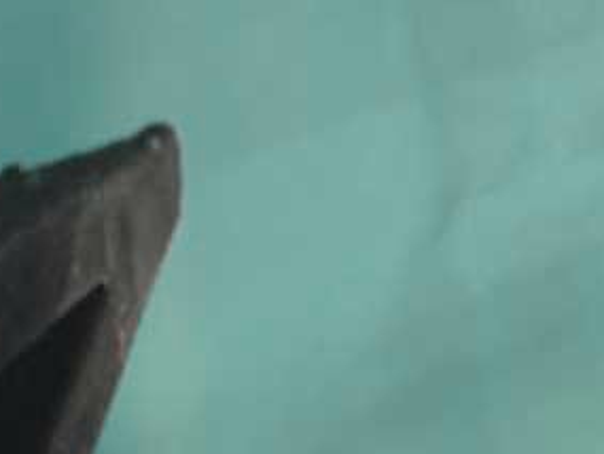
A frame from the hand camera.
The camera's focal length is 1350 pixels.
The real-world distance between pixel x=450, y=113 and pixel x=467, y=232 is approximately 0.047 meters.
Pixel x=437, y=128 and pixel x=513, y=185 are 0.038 meters apart.
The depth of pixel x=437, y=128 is 0.457 meters.
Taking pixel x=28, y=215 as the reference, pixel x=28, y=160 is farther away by 0.310 meters.
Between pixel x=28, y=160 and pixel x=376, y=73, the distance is 0.115 meters.
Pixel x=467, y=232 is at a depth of 0.478 meters.
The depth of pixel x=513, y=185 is 0.473 meters.
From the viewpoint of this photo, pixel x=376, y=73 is 0.444 meters away.
